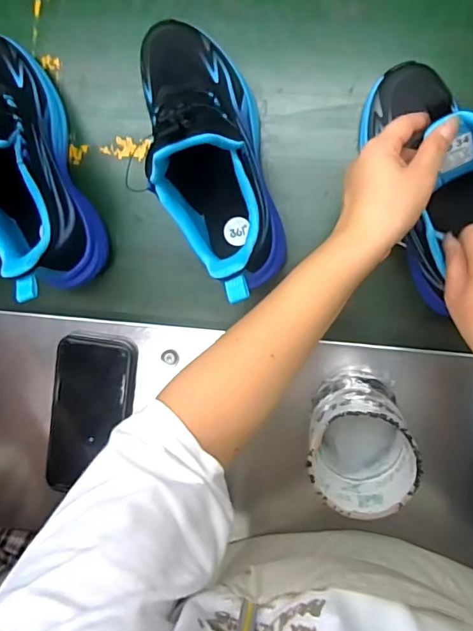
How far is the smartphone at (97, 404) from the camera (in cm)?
49.2
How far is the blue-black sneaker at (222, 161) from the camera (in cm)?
41.9
